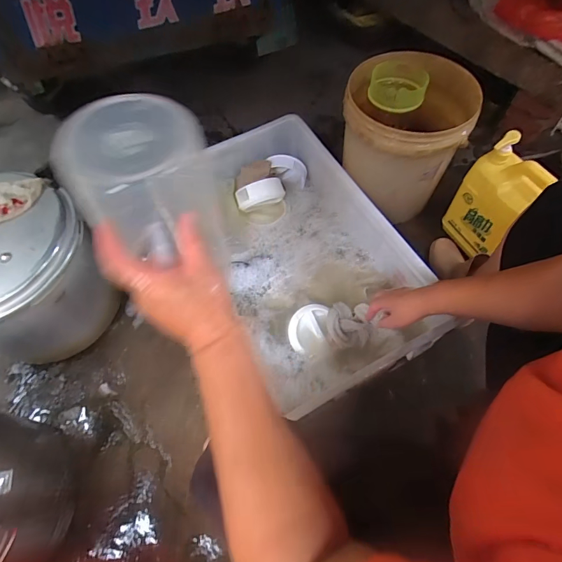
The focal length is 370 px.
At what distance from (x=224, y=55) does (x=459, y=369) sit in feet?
3.229

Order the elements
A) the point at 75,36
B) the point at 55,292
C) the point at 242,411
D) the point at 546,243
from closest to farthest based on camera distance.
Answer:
the point at 242,411 < the point at 546,243 < the point at 55,292 < the point at 75,36

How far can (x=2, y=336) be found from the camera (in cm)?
70.3

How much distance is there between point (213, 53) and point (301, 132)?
0.294 metres

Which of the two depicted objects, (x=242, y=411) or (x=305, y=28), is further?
(x=305, y=28)

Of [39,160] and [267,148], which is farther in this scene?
[39,160]

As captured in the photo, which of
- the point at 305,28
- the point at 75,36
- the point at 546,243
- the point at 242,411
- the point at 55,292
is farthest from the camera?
the point at 305,28

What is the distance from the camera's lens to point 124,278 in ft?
1.017

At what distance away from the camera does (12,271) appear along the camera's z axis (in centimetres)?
65.0

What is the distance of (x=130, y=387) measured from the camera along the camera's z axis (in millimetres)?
859

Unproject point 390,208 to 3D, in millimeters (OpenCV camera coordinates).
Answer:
(285, -189, 967)

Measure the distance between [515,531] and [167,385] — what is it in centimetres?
78.4

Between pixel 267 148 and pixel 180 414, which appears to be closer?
pixel 180 414

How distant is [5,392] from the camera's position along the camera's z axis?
86.0cm

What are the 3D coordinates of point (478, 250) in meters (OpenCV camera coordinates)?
(0.498, -0.078, 0.936)

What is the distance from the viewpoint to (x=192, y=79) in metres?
1.031

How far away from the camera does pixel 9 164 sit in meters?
1.164

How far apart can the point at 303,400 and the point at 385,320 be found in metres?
0.245

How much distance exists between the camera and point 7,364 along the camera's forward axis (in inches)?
34.33

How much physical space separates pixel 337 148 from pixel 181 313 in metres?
1.084

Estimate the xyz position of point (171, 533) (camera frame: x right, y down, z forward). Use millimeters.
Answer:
(-216, 497, 733)

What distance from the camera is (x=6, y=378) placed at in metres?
0.870

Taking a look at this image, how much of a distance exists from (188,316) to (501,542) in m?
0.254
